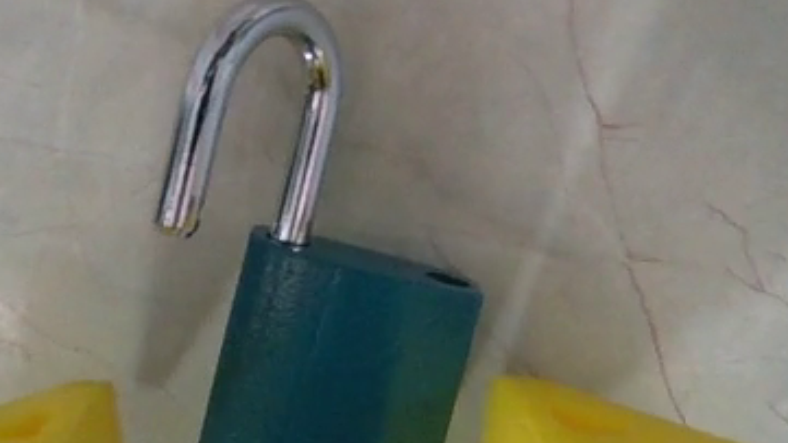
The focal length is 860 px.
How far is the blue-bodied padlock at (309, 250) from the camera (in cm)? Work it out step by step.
Actual size ≈ 3.5 cm
Opposite edges: (158, 216), (475, 288)
Apparent size = √((475 - 158)² + (288 - 216)²) = 325 px
Distance from the camera = focal length × actual size / apparent size = 860 × 3.5 / 325 = 9.3 cm
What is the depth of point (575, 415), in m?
0.080
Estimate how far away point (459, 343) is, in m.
0.087
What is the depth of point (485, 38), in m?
0.093
